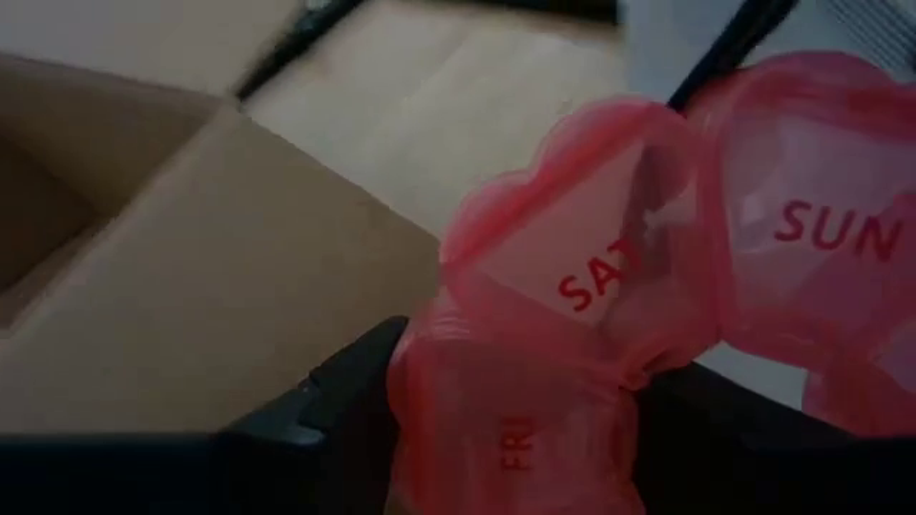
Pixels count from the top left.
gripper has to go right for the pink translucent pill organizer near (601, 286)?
yes

